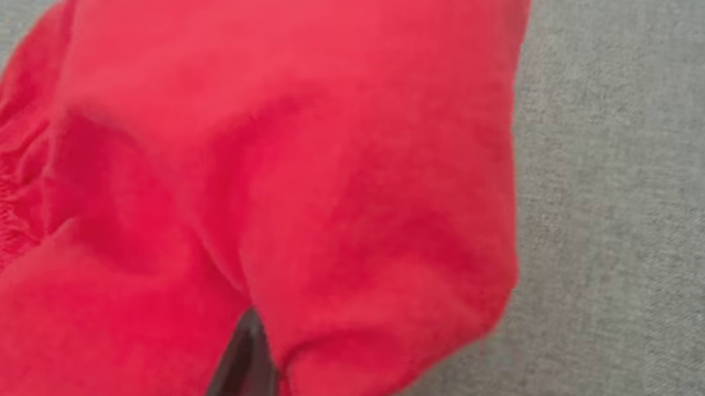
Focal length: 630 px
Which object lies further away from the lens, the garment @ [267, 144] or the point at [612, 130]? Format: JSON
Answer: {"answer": "point at [612, 130]"}
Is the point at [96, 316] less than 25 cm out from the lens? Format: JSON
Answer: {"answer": true}
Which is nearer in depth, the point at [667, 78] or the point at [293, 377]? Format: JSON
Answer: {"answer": "point at [293, 377]"}
